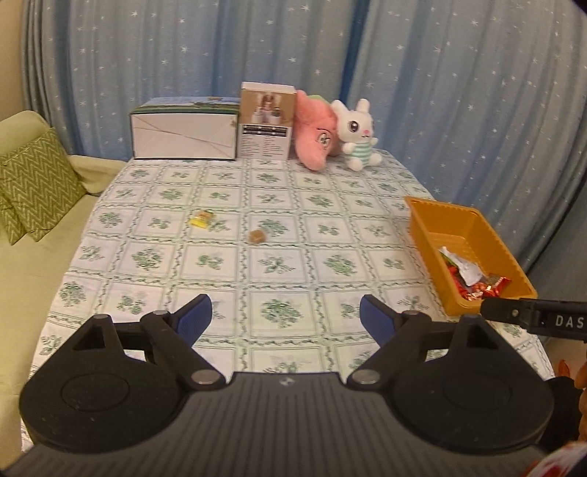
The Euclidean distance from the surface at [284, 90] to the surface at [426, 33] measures fifty-nine centimetres.
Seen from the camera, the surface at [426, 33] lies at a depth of sixty-seven centimetres.
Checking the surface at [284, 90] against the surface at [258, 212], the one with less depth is the surface at [258, 212].
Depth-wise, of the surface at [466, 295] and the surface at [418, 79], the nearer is the surface at [466, 295].
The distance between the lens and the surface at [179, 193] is fifty-three centimetres.
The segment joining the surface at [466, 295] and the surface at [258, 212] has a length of forty-one centimetres.
